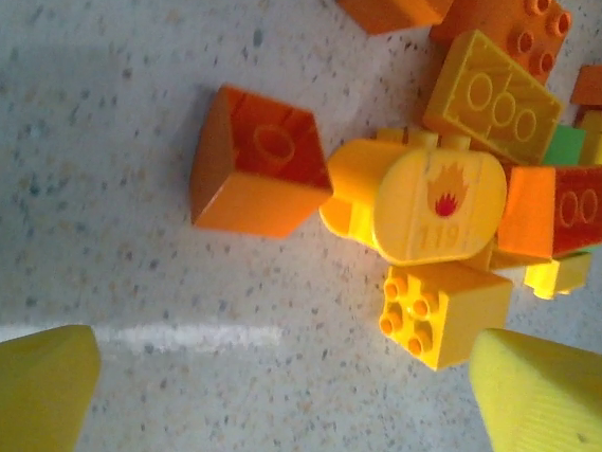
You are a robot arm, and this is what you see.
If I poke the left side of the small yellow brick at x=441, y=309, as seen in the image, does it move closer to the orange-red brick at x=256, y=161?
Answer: no
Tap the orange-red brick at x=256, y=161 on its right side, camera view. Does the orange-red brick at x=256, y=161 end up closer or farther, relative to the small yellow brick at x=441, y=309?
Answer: farther
